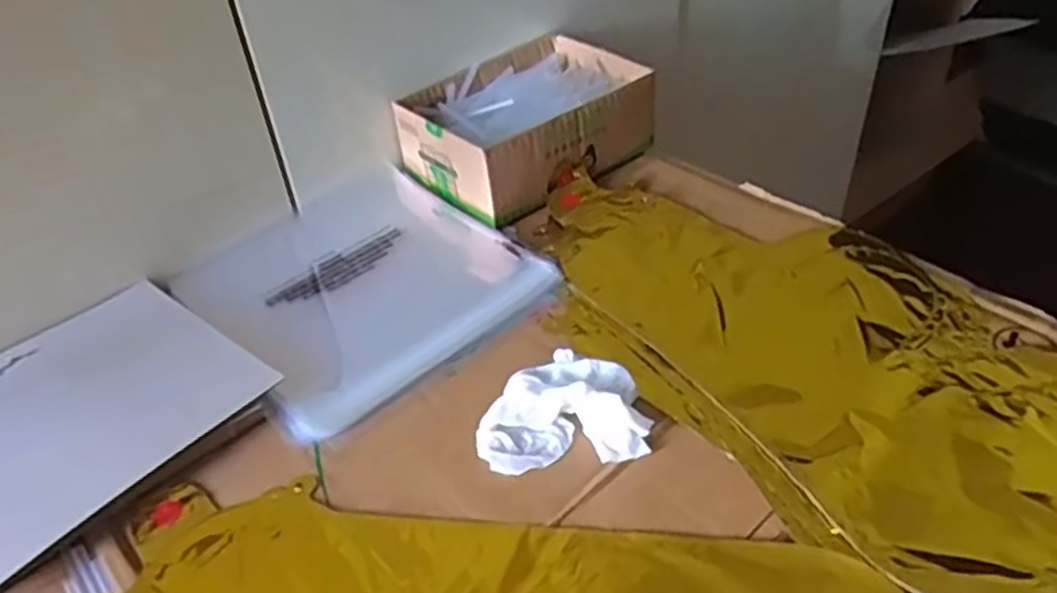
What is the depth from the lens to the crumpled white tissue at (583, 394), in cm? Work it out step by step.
Edges: (478, 422), (653, 422)
Actual span across the view ≈ 10.2 cm
Apparent span = 653 - 478 = 175 px
Focal length ≈ 810 px
Depth = focal length × actual span / apparent span = 810 × 10.2 / 175 = 47.2 cm
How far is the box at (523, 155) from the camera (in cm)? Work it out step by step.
Edges: (415, 178), (652, 70)
Actual span across the view ≈ 21.8 cm
Apparent span = √((652 - 415)² + (178 - 70)²) = 260 px
Depth = focal length × actual span / apparent span = 810 × 21.8 / 260 = 67.9 cm
